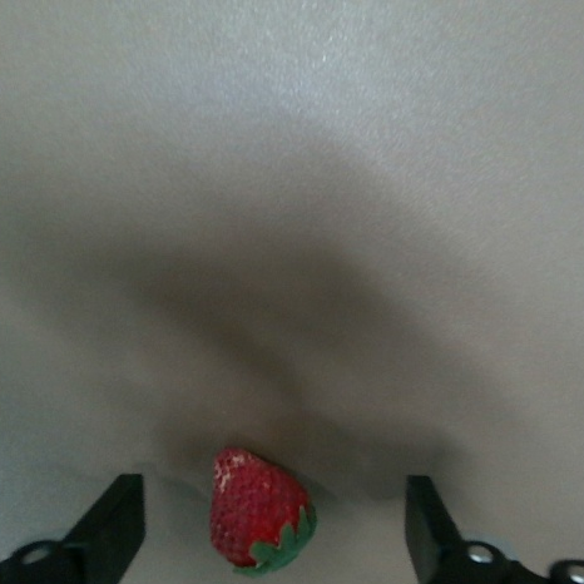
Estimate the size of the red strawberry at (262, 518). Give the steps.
Physical span: about 3.2 cm
Endpoints: (258, 575), (267, 462)
Span in the image = sqrt((267 - 258)^2 + (575 - 462)^2) = 113 px
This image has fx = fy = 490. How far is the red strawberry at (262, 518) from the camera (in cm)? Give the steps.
Distance = focal length * physical span / span in the image = 490 * 3.2 / 113 = 13.9 cm
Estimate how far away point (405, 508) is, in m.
0.160
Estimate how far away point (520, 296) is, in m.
0.141
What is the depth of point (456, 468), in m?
0.158
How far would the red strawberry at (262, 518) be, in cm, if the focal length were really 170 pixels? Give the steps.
Distance = focal length * physical span / span in the image = 170 * 3.2 / 113 = 4.8 cm
